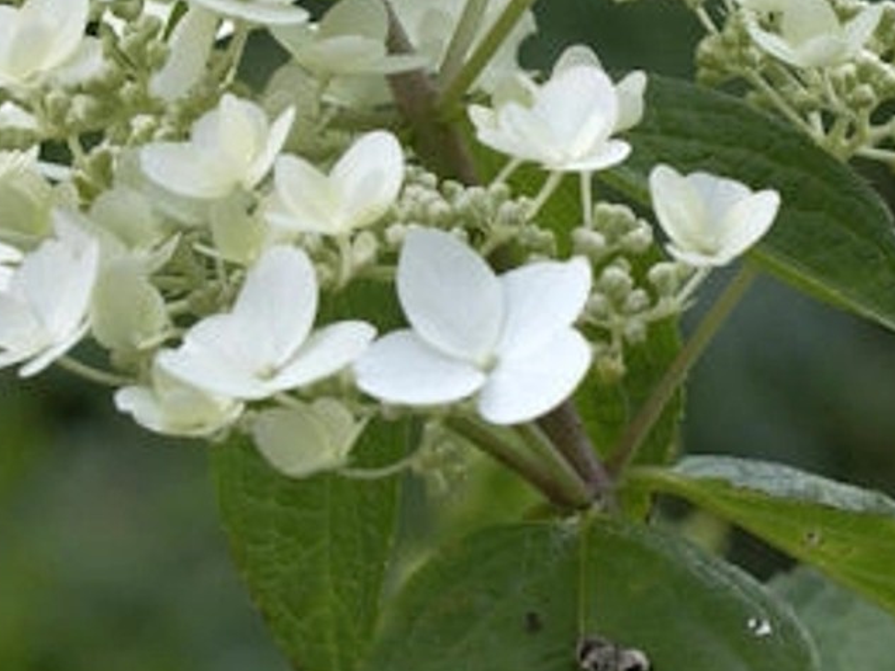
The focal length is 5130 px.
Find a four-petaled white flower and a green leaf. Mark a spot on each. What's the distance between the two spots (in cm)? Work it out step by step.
Four-petaled white flower: at (479, 333), depth ~ 56.8 cm
Green leaf: at (812, 207), depth ~ 60.6 cm
Offset across the image ~ 4.2 cm
Depth offset = 60.6 - 56.8 = 3.8 cm
Total distance = sqrt(offset across the image**2 + depth offset**2) = sqrt(4.2**2 + 3.8**2) = 5.7 cm
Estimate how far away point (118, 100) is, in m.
0.591
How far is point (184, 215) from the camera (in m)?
0.584
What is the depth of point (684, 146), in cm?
60.8
